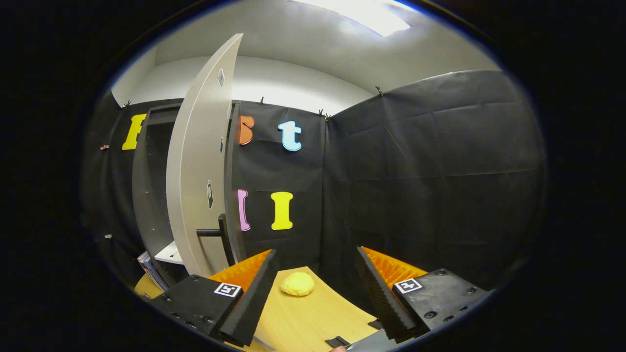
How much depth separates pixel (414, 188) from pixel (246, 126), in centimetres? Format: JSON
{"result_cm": 8.3}
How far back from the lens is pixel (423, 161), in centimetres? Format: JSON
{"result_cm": 15.5}
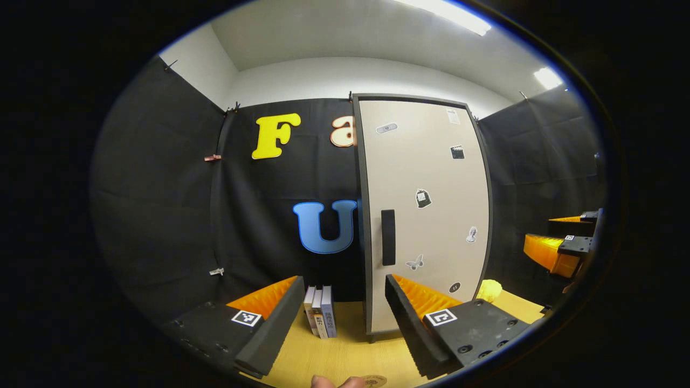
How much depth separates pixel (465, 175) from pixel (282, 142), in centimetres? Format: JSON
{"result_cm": 50.6}
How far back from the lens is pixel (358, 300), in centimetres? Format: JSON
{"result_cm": 82.0}
